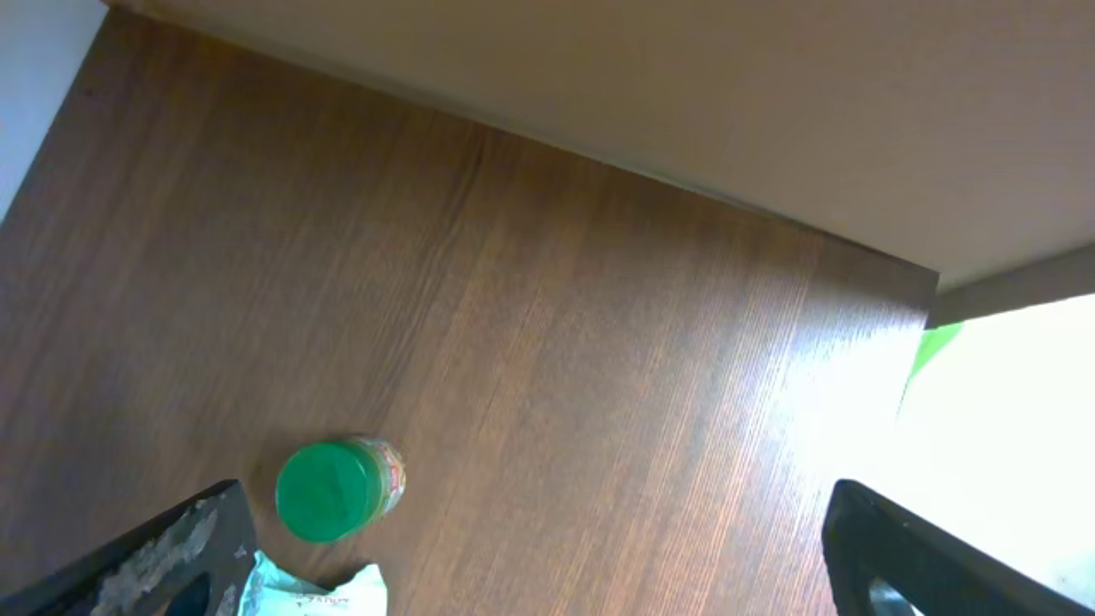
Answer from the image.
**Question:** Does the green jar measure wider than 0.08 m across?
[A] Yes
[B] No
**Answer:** [B] No

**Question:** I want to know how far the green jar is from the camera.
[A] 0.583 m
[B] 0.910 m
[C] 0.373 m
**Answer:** [C] 0.373 m

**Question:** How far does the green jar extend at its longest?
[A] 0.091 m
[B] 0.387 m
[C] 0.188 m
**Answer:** [A] 0.091 m

